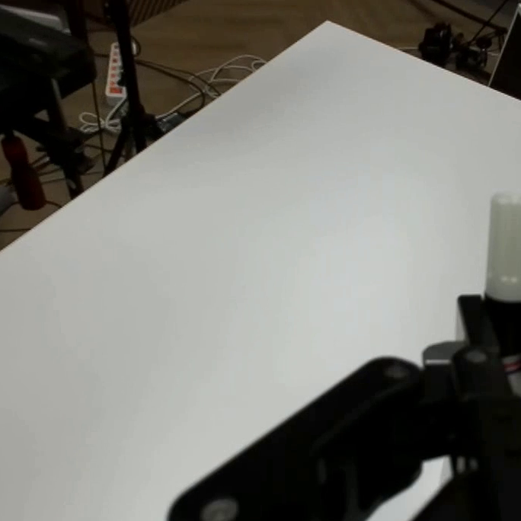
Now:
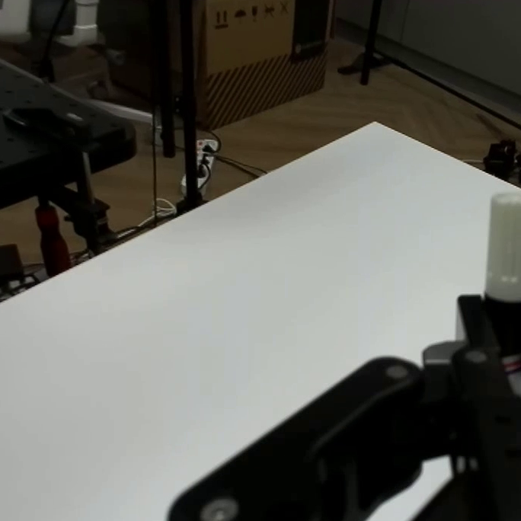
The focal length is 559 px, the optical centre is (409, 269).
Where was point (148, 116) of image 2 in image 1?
[55, 20]
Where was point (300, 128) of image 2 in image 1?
[222, 22]
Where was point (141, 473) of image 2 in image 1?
[197, 375]
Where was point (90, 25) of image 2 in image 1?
out of view
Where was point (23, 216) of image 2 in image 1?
out of view
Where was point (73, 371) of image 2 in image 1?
[108, 296]
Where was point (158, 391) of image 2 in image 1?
[190, 305]
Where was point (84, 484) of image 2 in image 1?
[152, 389]
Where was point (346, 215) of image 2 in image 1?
[320, 124]
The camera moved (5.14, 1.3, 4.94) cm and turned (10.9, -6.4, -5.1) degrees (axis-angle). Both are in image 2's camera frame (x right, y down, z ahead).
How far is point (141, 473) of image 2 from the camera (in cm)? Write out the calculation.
In image 1: (197, 375)
Lens distortion: small
Without the rotation = (197, 375) rotated by (-10.9, 6.4, 5.1) degrees = (244, 467)
Disparity in x = 244 - 141 = 103 px
Pixels from centre = 244 - 409 = -165 px
Depth = (focal length * move right - pixels from centre * move ahead) / disparity = (559 * 5.14 - (-165) * 4.94) / 103 = (2873.26 - (-815.1)) / 103 = 3688.36 / 103 = 35.8 cm
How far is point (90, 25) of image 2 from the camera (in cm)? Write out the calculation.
In image 1: out of view, so can't triangulate
Depth by eye ≈ 145.8 cm
